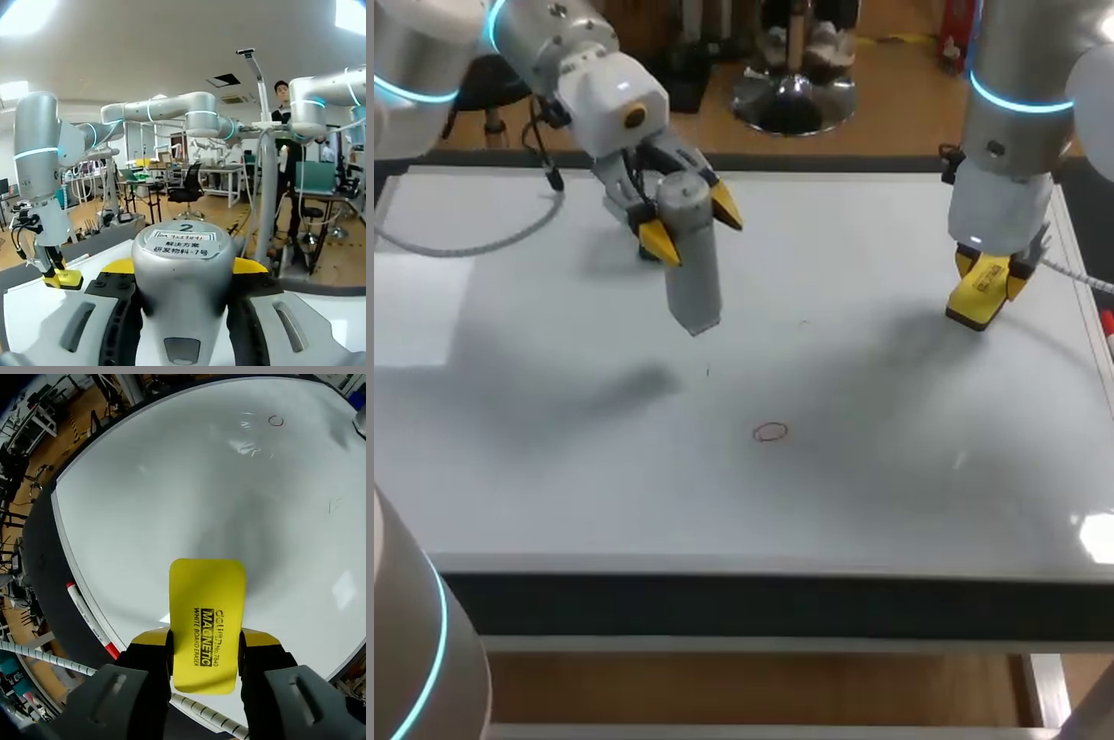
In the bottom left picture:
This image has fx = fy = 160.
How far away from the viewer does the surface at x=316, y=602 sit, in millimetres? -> The range from the camera to the surface at x=316, y=602 is 142 mm.
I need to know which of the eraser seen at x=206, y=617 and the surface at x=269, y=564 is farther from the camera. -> Checking the eraser seen at x=206, y=617 against the surface at x=269, y=564, the farther from the camera turns out to be the surface at x=269, y=564.
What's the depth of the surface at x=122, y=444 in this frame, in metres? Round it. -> Along the camera's viewing axis, the surface at x=122, y=444 is 0.19 m out.
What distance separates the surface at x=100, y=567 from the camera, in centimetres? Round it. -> In camera coordinates, the surface at x=100, y=567 has a depth of 19 cm.
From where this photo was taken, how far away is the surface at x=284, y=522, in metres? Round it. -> The surface at x=284, y=522 is at a depth of 0.15 m.
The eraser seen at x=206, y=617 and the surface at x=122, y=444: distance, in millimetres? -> distance from the eraser seen at x=206, y=617 to the surface at x=122, y=444 is roughly 254 mm
